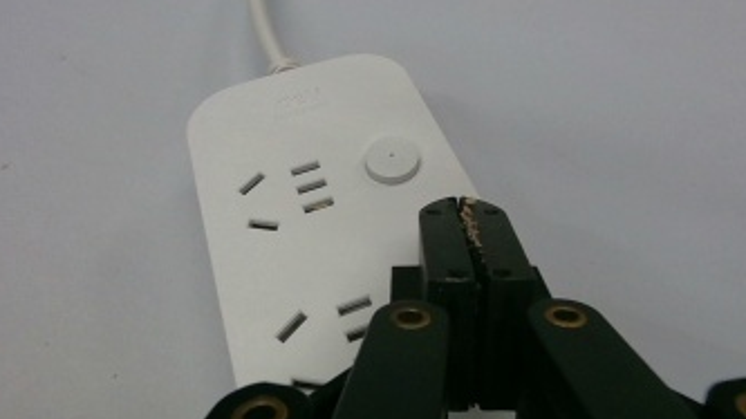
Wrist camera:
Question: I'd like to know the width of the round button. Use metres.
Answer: 0.014

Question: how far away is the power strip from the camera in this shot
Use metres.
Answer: 0.131

